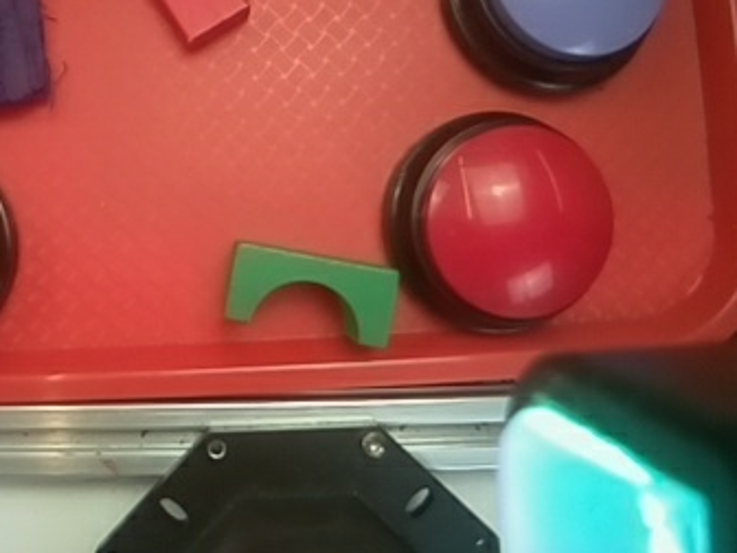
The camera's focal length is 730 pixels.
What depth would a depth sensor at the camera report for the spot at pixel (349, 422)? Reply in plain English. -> That's 28.9 cm.
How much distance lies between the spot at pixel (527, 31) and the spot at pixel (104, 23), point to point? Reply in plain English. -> Roughly 16.6 cm in a straight line.
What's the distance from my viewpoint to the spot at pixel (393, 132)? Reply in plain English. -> Roughly 29.8 cm.
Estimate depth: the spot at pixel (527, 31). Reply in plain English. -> Depth: 27.9 cm.
